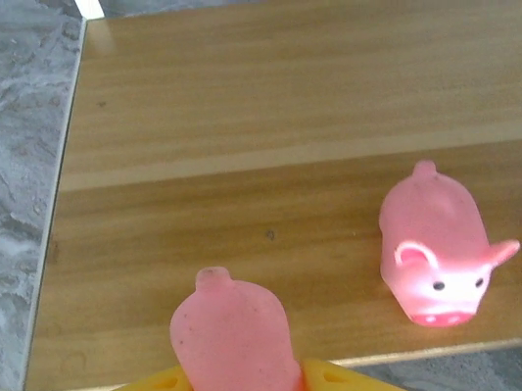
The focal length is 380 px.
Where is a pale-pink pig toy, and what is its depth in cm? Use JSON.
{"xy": [232, 353], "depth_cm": 7.4}
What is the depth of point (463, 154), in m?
0.154
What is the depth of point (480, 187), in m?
0.146
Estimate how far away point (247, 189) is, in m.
0.152
